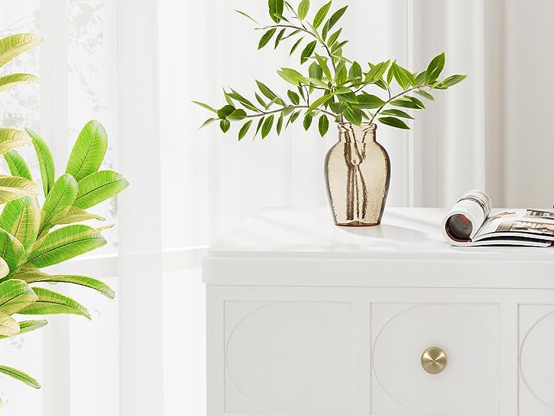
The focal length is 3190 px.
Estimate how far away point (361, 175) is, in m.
3.52
